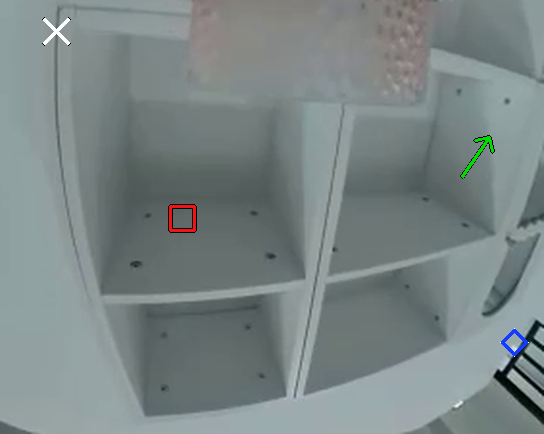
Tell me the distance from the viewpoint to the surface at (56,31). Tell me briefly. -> Roughly 19.3 cm from the viewpoint.
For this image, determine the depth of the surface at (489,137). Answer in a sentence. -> The surface at (489,137) sits about 47.7 cm away.
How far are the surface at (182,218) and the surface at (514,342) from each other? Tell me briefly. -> Just about 270.1 cm.
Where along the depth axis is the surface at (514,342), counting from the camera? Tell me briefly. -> Estimated at 190.4 cm.
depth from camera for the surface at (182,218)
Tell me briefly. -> About 50.3 cm.
